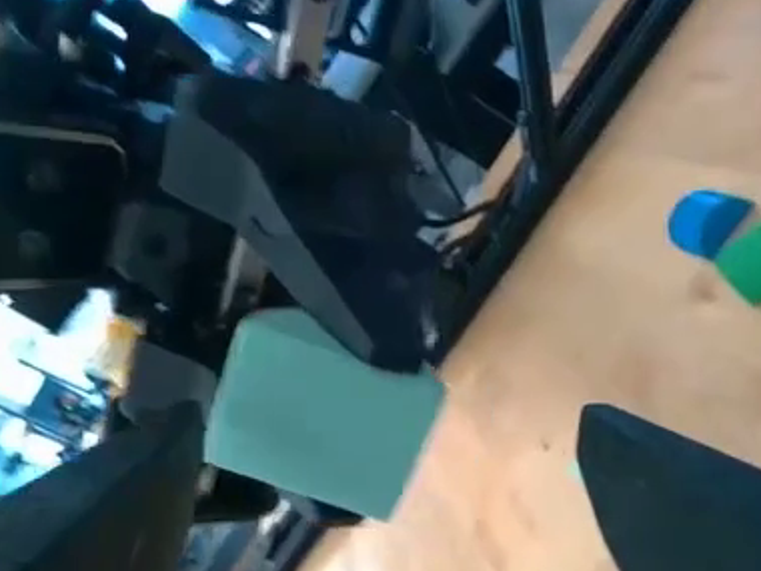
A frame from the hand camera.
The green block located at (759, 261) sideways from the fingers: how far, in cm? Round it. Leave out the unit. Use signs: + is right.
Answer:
19
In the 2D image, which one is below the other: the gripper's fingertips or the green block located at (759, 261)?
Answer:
the gripper's fingertips
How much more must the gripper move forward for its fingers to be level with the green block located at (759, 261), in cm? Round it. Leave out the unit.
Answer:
21
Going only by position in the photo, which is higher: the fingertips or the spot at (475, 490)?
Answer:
the fingertips
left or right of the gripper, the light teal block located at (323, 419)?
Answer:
left
